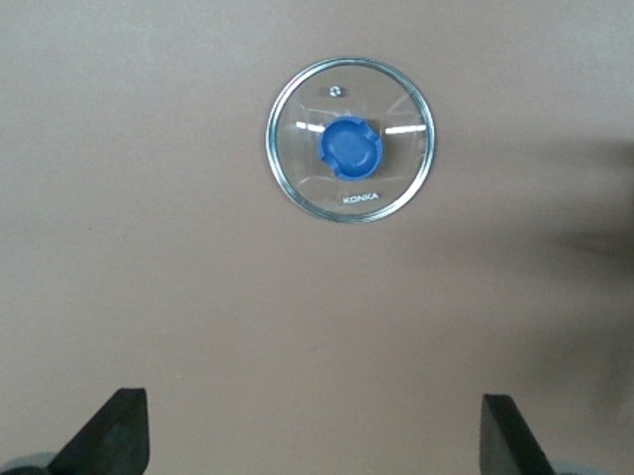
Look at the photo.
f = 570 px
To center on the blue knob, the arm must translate right.
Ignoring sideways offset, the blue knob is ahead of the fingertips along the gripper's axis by 37.7 cm.
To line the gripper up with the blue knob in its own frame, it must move 9.1 cm up.
